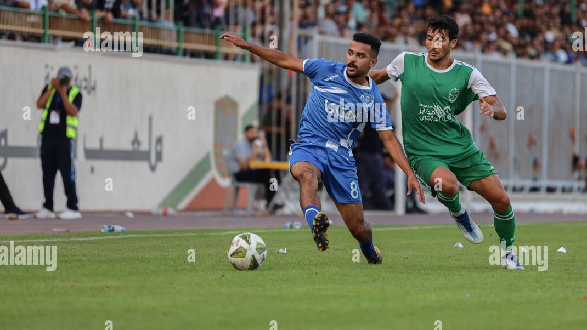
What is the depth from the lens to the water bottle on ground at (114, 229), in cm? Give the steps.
Edges: (101, 228), (125, 228)
True size across the view ≈ 30.1 cm
Size in the image = 125 - 101 = 24 px
Focal length ≈ 1250 px
Depth = focal length × true size / size in the image = 1250 × 30.1 / 24 = 1567.7 cm
